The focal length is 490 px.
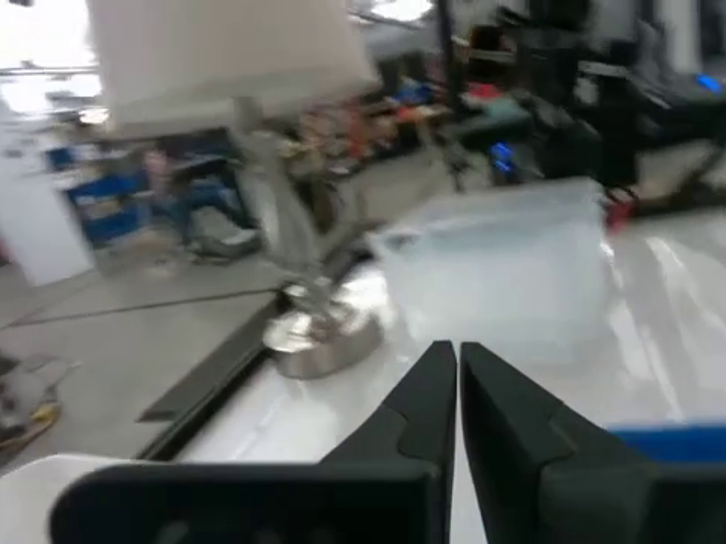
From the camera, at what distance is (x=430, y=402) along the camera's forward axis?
74 mm

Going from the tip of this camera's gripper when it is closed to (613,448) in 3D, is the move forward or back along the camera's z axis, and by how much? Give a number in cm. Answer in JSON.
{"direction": "back", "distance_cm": 4.9}

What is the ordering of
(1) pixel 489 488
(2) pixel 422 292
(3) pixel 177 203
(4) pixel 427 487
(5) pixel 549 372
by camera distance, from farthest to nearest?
(3) pixel 177 203
(2) pixel 422 292
(5) pixel 549 372
(1) pixel 489 488
(4) pixel 427 487

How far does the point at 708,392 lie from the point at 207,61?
16.84 inches

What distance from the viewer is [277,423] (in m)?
0.428

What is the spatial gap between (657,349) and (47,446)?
2661 mm

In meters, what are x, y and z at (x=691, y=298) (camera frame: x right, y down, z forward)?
(0.268, 0.022, 0.371)

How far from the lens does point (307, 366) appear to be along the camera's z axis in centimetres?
47.8

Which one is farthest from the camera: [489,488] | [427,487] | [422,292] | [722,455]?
[422,292]

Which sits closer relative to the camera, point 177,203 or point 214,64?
point 214,64

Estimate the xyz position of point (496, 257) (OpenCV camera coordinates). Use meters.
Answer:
(0.115, -0.012, 0.412)

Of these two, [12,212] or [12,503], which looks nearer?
[12,503]

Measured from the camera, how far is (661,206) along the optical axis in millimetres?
537

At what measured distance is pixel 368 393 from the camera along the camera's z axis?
0.418 meters

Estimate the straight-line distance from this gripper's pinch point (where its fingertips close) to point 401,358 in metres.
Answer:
0.345

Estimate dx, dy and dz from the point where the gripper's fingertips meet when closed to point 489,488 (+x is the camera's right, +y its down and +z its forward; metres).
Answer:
(-0.001, 0.015, -0.030)

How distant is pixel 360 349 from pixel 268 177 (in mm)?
194

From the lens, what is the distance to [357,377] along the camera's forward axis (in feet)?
1.468

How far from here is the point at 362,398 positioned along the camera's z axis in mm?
417

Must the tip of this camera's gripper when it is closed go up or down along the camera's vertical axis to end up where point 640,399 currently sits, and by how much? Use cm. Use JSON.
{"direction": "down", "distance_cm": 6.4}

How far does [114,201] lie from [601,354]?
475.3 centimetres

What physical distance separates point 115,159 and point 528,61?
4.541 m

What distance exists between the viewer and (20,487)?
0.243 metres

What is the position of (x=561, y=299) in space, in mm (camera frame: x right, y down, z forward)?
(173, 24, 410)

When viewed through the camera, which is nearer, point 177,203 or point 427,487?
point 427,487

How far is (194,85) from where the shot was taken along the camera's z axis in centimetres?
40.2

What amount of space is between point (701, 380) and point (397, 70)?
447.8 cm
